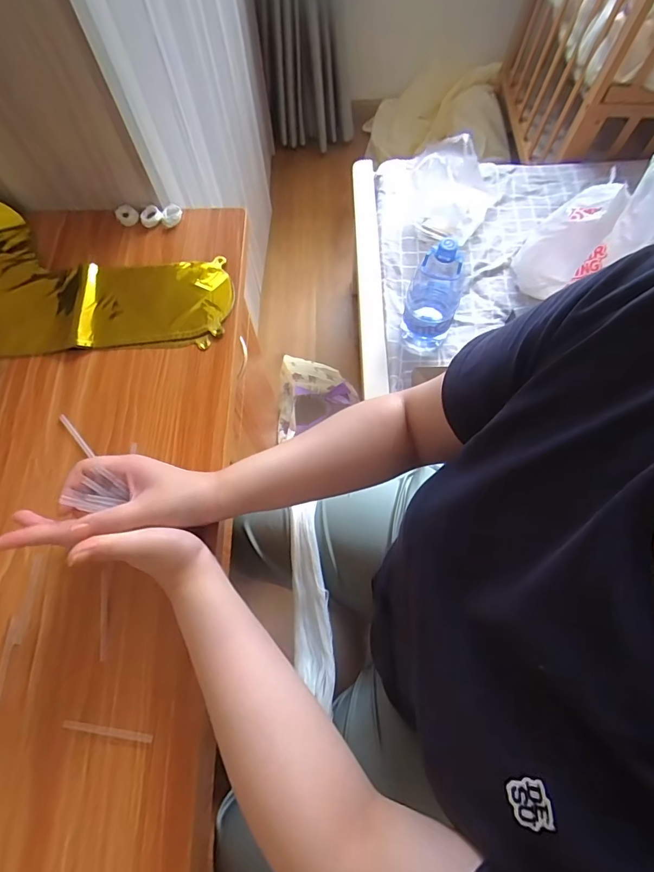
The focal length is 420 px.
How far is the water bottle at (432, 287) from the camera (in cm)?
82.4
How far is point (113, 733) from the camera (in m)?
0.366
